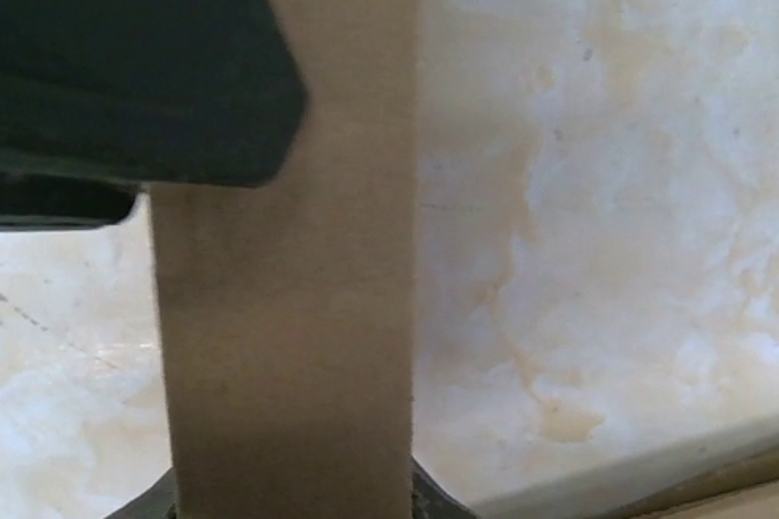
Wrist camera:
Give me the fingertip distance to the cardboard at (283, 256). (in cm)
8.0 cm

